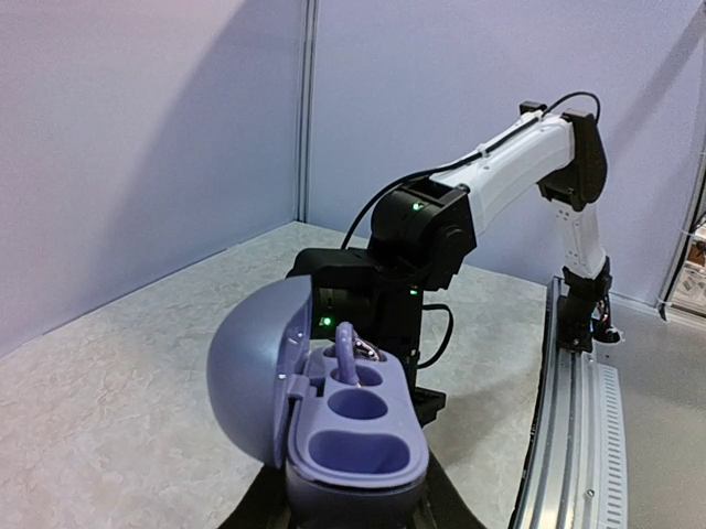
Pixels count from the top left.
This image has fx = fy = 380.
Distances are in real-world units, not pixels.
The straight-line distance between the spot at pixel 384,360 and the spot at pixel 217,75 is 800 mm.
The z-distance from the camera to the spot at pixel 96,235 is 567 mm.
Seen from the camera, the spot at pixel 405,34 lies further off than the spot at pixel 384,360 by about 704 mm.
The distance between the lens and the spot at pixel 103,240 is 582 mm.
